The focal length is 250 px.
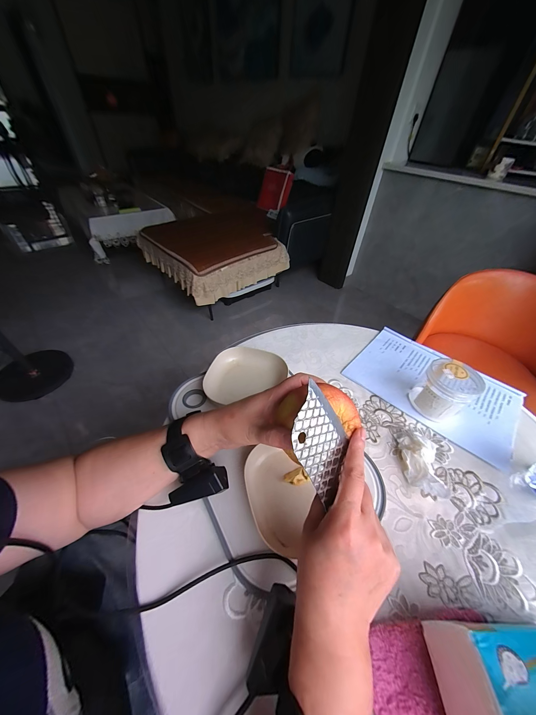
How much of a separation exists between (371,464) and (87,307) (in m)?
1.92

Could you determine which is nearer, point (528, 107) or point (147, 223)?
point (528, 107)

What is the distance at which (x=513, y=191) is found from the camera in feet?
4.07

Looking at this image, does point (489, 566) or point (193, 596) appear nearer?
point (193, 596)

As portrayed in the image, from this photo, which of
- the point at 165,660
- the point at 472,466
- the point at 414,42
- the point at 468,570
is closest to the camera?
the point at 165,660

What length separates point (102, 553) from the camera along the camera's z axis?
1.363 ft

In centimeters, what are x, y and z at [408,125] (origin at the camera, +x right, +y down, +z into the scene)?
(90.8, -150.3, 159.3)

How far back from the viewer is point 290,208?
1.64 m

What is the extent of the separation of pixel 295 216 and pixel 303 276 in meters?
0.54

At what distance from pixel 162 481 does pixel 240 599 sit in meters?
0.15

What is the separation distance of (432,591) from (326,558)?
20.0cm

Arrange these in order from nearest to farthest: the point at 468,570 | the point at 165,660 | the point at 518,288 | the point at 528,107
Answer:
the point at 165,660, the point at 468,570, the point at 518,288, the point at 528,107

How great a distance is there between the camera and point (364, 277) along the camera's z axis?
6.509 ft

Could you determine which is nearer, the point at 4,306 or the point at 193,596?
the point at 193,596

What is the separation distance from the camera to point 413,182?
1505mm

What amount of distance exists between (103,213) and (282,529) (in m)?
2.35

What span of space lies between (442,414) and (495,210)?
1.56m

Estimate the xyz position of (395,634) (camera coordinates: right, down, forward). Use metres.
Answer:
(0.129, 0.281, 0.250)

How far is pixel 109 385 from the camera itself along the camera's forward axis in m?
1.27

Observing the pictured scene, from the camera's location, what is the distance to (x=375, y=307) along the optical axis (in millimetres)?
1966

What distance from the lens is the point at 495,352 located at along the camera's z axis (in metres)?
0.90

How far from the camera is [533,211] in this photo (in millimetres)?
1219

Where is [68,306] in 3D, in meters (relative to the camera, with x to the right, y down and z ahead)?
(-1.312, -0.337, 1.618)
